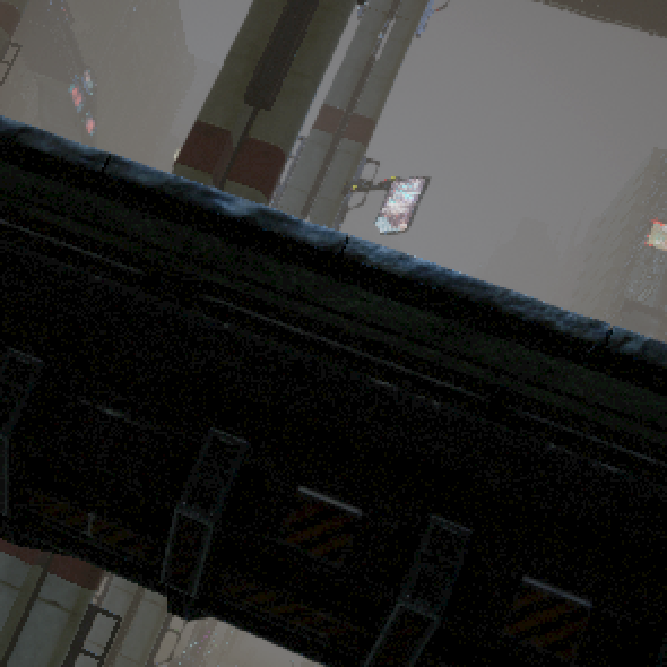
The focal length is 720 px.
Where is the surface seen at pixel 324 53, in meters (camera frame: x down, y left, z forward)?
(-5.96, 0.39, 17.52)

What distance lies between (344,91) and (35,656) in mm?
23999

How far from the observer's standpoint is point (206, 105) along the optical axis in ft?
55.2

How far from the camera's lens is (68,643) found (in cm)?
1268

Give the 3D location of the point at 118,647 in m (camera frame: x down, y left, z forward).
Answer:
(10.50, 7.20, 22.04)

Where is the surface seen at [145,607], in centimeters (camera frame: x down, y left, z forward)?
(926, 638, 2266)

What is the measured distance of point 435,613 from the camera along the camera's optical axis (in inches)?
149

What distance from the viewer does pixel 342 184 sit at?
1131 inches

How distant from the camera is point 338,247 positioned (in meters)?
3.57

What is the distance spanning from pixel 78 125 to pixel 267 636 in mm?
62035

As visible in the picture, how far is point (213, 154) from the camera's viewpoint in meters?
16.4

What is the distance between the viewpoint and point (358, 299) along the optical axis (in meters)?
4.16

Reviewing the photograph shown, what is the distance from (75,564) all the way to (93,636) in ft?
36.8

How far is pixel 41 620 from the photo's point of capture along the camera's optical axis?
41.4ft

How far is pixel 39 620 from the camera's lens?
1261 centimetres
